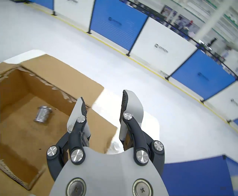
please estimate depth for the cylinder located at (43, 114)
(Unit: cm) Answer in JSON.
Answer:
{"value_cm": 35.3}
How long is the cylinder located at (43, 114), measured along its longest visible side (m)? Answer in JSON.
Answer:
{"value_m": 0.066}
